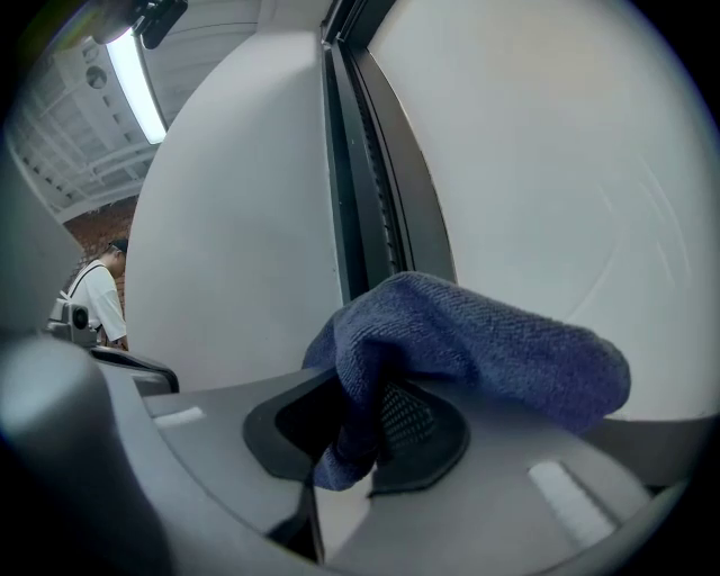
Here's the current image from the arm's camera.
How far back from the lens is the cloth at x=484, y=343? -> Depth: 5.9 centimeters.
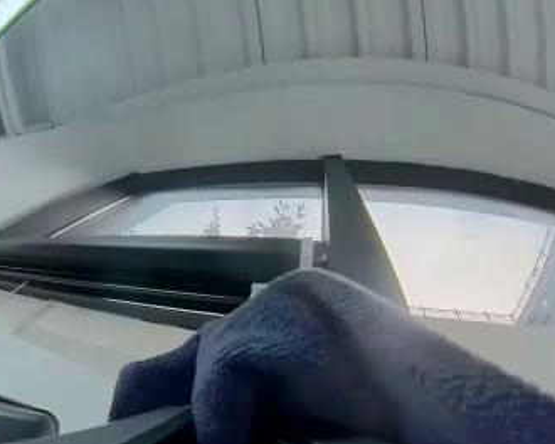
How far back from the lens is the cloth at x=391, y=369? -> Depth: 6.8 centimeters.
